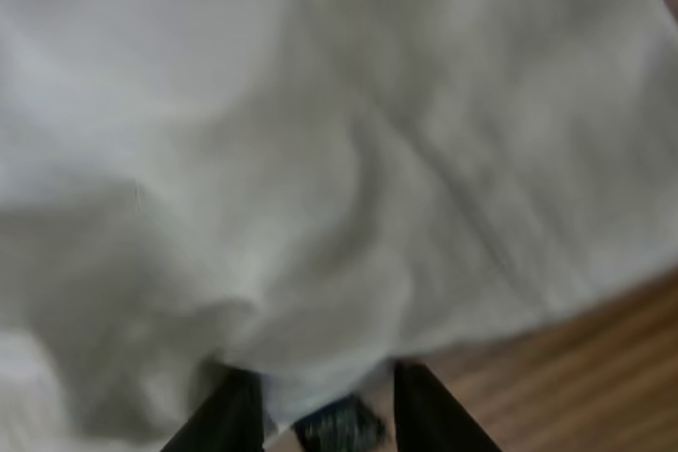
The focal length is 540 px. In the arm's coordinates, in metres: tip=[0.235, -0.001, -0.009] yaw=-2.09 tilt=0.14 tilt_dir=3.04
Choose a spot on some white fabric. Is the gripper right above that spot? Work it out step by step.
White fabric: pixel (292, 136)
Where the gripper would land: (339, 376)
Offset right in the picture ≈ -0.006 m
Offset up in the picture ≈ 0.047 m
Picture right, in the arm's axes = (cos(yaw), sin(yaw)) = (cos(-2.09), sin(-2.09)) = (-0.496, -0.868)
Picture up, in the arm's axes = (-sin(yaw), cos(yaw)) = (0.868, -0.496)
Move = offset right · picture right + offset up · picture up = -0.006 · (-0.496, -0.868) + 0.047 · (0.868, -0.496) = (0.044, -0.018) m
New position = tip + move = (0.235, -0.001) + (0.044, -0.018) = (0.279, -0.019) m
Length of the move = √(0.044² + (-0.018)²) = 0.048 m
Lined up (within 0.02 m)? 0.048 ≥ 0.02, so no
